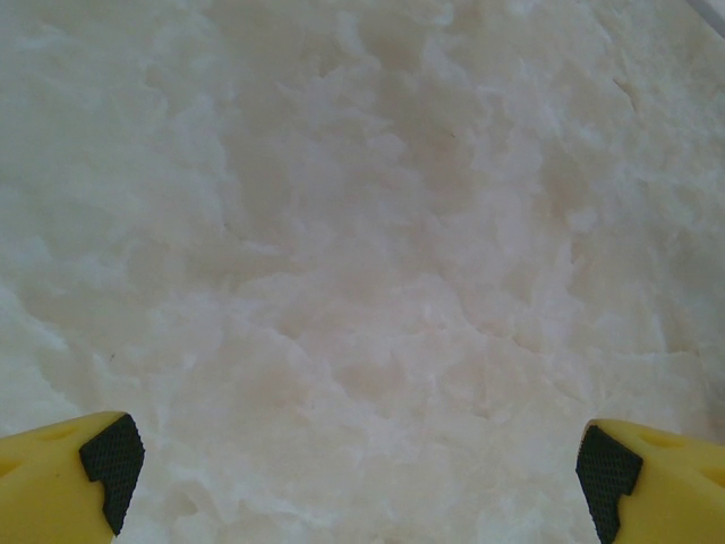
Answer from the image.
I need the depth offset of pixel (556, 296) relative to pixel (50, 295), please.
90 mm
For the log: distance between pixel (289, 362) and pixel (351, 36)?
166 mm
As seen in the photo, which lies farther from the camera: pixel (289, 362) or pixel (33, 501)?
pixel (289, 362)
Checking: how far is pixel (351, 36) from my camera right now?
228 mm
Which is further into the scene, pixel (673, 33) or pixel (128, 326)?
pixel (673, 33)
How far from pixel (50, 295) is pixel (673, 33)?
430 mm
